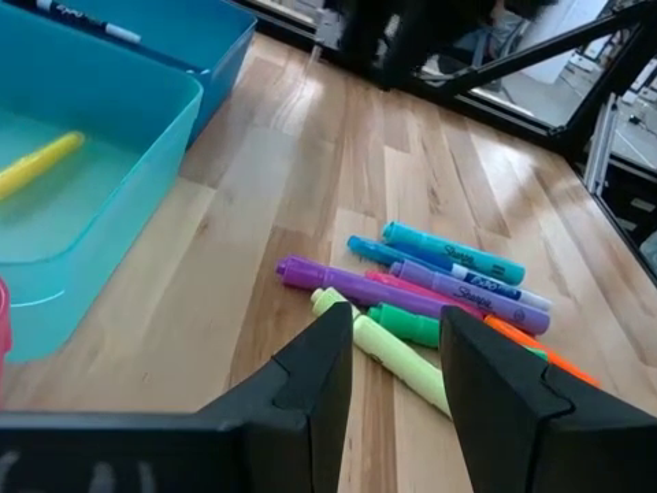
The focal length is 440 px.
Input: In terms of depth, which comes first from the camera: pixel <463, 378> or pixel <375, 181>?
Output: pixel <463, 378>
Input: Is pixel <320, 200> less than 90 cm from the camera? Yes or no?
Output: yes
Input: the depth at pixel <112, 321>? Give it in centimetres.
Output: 21.9
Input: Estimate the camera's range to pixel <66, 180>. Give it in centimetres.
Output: 27.9
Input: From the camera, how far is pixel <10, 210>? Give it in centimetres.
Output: 24.8
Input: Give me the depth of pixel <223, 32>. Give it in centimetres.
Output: 43.9
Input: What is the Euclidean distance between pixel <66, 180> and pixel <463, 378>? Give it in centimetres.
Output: 27.4
